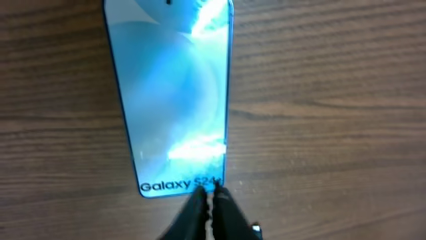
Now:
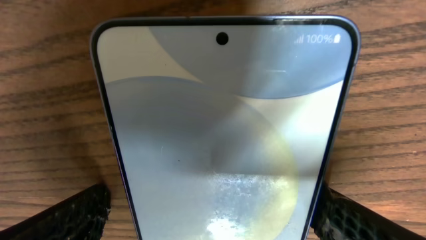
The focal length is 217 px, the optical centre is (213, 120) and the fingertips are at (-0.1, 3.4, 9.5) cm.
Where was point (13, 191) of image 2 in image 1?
[39, 108]
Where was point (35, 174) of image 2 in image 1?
[56, 93]
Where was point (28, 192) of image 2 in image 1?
[50, 108]
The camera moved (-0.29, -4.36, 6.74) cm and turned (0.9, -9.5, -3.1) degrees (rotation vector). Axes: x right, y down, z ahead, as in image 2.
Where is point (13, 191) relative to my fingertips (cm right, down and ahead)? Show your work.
In image 1: (39, 108)
Lens distortion: small
Corrected for the turn = (39, 108) rotated by (-0.9, 9.5, 3.1) degrees = (92, 105)
Disparity in y = 105 - 191 = -86 px
Pixels from centre = 105 - 120 = -15 px
Depth = (focal length * move down - pixels from centre * move ahead) / disparity = (217 * (-4.36) - (-15) * 6.74) / (-86) = (-946.12 - (-101.1)) / (-86) = -845.02 / (-86) = 9.8 cm
Right of the camera: about -9.2 cm
Down from the camera: about 3.3 cm
From the fingertips = (right, down, depth) - fingertips = (-9.2, 3.3, 9.8) - (-0.1, 3.4, 9.5) = (-9.1, -0.1, 0.3) cm
Between the fingers? no
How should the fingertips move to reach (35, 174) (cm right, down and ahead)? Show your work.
In image 1: (56, 93)
Lens distortion: small
Corrected for the turn = (56, 93) rotated by (-0.9, 9.5, 3.1) degrees = (107, 92)
Disparity in y = 92 - 174 = -82 px
Pixels from centre = 92 - 120 = -28 px
Depth = (focal length * move down - pixels from centre * move ahead) / disparity = (217 * (-4.36) - (-28) * 6.74) / (-82) = (-946.12 - (-188.72)) / (-82) = -757.4 / (-82) = 9.2 cm
Right of the camera = (x - centre x) * depth / focal length = (35 - 213) * 9.2 / 217 = -7.5 cm
Down from the camera = (y - centre y) * depth / focal length = (174 - 120) * 9.2 / 217 = 2.3 cm
From the fingertips = (right, down, depth) - fingertips = (-7.5, 2.3, 9.2) - (-0.1, 3.4, 9.5) = (-7.4, -1.1, -0.3) cm
Between the fingers? no
